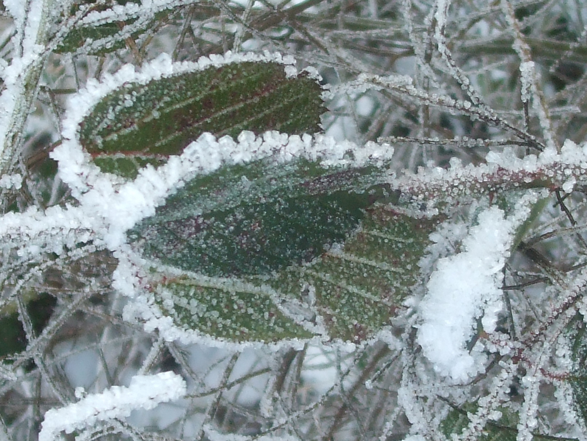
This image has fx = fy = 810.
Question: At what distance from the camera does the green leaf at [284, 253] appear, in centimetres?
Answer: 10.6 cm

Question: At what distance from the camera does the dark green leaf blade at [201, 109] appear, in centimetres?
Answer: 10.1 cm

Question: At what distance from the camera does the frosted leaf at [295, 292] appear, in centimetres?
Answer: 10.7 cm

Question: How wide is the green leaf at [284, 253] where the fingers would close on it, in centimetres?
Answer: 2.2 cm

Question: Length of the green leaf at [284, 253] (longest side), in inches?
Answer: 1.4 in

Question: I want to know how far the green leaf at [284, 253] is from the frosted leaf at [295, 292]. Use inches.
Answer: 0.2 in

